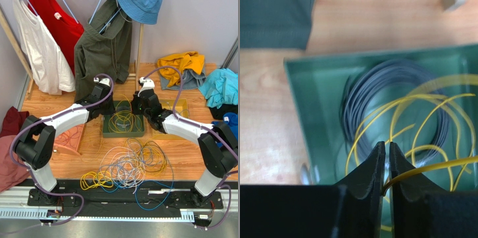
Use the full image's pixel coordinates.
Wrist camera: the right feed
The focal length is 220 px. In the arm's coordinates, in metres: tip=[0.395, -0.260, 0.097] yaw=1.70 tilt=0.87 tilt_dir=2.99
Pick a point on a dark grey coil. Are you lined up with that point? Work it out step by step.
Dark grey coil: pixel (362, 94)
Where the gripper would land if it went straight down: (364, 136)
Error right in the picture ≈ -0.004 m
Error up in the picture ≈ 0.042 m
Picture right, in the arm's axes = (cos(yaw), sin(yaw)) = (cos(1.70), sin(1.70)) = (-0.129, 0.992)
Picture up, in the arm's axes = (-sin(yaw), cos(yaw)) = (-0.992, -0.129)
Move = error right · picture right + error up · picture up = -0.004 · (-0.129, 0.992) + 0.042 · (-0.992, -0.129) = (-0.041, -0.009) m
Target = tip + move = (0.395, -0.260) + (-0.041, -0.009) = (0.354, -0.269) m
Distance to move = √((-0.041)² + (-0.009)²) = 0.042 m
Lined up (within 0.02 m)? 0.042 ≥ 0.02, so no
